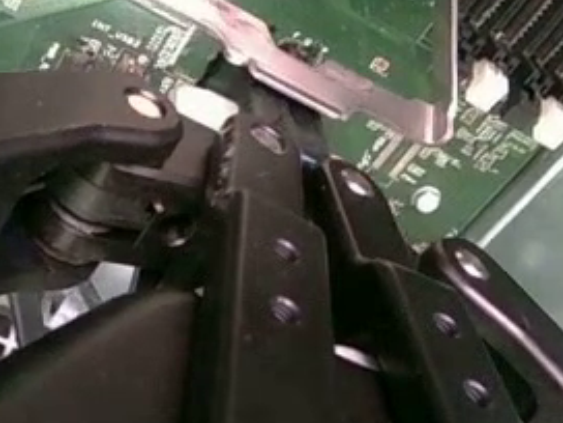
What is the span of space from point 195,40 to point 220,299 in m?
0.129

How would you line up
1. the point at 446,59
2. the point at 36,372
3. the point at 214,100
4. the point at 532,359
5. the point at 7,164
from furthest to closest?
1. the point at 446,59
2. the point at 214,100
3. the point at 532,359
4. the point at 7,164
5. the point at 36,372

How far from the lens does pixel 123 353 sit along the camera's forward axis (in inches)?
2.99

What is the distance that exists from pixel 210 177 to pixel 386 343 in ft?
0.111

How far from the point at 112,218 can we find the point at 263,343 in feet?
0.129

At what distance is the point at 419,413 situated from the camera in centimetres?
8.6

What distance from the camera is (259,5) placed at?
7.65 inches

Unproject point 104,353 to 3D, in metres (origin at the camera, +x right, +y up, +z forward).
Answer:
(-0.016, -0.013, 0.075)

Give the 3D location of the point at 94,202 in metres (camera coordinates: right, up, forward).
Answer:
(-0.025, 0.001, 0.107)

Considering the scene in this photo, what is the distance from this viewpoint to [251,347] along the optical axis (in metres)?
0.076

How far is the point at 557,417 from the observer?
0.108m

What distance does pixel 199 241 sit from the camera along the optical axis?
99 millimetres

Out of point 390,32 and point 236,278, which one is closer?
point 236,278

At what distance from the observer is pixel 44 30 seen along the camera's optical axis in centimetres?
19.5

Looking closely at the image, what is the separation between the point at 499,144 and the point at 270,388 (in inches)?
6.42

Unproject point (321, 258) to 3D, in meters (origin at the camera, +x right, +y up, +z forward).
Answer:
(0.005, -0.005, 0.098)

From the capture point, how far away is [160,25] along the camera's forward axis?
0.644 feet

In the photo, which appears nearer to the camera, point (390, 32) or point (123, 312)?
point (123, 312)

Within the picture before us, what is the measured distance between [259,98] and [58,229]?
0.164 ft

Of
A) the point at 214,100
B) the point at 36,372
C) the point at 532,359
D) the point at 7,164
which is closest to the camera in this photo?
the point at 36,372

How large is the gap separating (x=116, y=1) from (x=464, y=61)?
0.274 feet

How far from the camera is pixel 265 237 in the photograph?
9.4 cm

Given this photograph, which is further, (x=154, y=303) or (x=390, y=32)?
(x=390, y=32)
